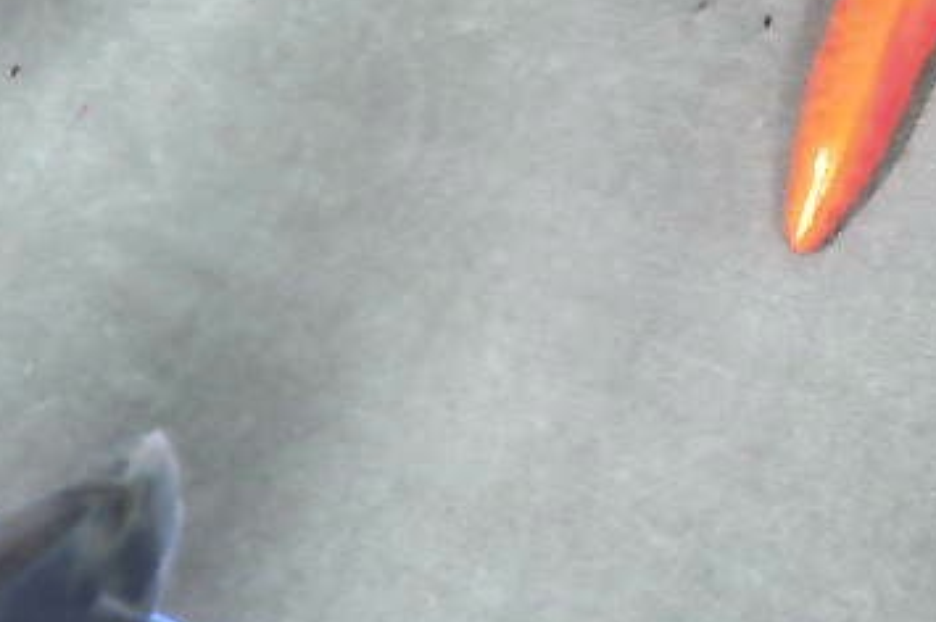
Prompt: Sideways distance, fingertips to the carrot at <889, 17>?
A: 9 centimetres to the left
B: 9 centimetres to the right
Response: B

Prompt: Going 10 centimetres along the direction the fingers point: short of the carrot at <889, 17> still?
A: Yes
B: No
Response: A

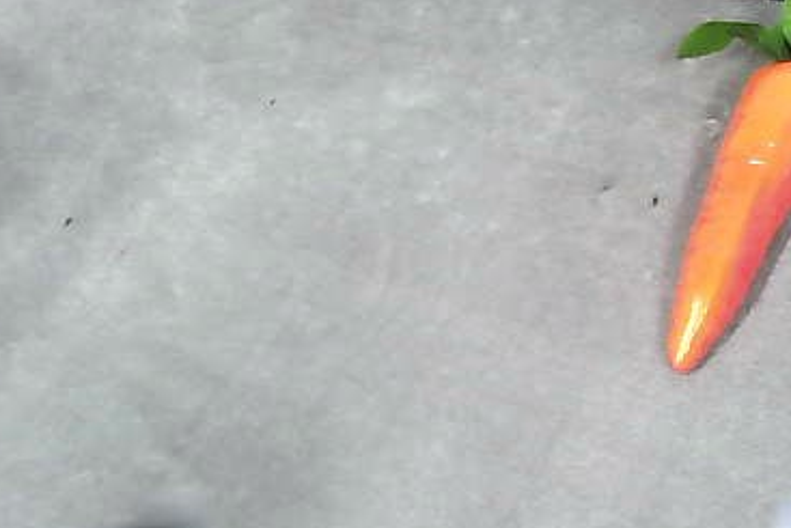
Prompt: Sideways distance, fingertips to the carrot at <753, 207>?
A: 10 centimetres to the left
B: 10 centimetres to the right
Response: B

Prompt: Going 20 centimetres along the direction the fingers point: short of the carrot at <753, 207> still?
A: No
B: Yes
Response: B

